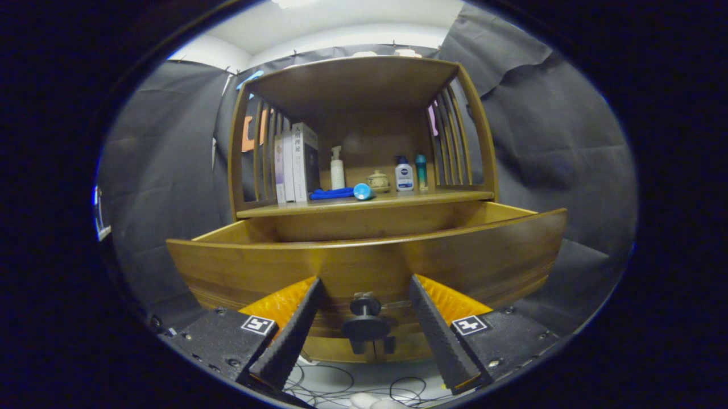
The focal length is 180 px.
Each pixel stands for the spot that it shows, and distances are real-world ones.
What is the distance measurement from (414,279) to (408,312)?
53 mm

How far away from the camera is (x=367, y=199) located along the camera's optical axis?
34.8 cm

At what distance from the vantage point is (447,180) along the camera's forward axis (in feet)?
1.804

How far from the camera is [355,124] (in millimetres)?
609

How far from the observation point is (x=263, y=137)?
1.477 ft

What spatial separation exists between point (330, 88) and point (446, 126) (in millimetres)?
379

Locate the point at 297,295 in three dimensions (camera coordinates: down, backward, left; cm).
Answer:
(7.2, -10.8, 5.1)

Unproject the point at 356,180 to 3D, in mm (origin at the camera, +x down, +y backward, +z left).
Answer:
(-104, -640, 43)

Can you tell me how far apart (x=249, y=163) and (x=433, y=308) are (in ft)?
3.549

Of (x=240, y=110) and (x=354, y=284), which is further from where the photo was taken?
(x=240, y=110)

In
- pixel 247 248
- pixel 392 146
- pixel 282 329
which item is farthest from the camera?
pixel 392 146

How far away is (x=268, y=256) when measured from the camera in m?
0.134

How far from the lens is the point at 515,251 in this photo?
0.463ft

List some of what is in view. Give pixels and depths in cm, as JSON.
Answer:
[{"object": "blue cloth", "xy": [329, 193], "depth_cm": 52.0}, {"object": "countertop", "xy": [455, 195], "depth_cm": 31.7}, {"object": "white pump bottle", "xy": [338, 168], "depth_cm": 58.9}, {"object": "small ceramic jar", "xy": [377, 180], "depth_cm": 57.3}]

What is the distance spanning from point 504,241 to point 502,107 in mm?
831

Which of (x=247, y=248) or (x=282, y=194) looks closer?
(x=247, y=248)

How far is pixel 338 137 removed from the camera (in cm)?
61.5

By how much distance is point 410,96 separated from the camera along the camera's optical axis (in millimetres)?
509
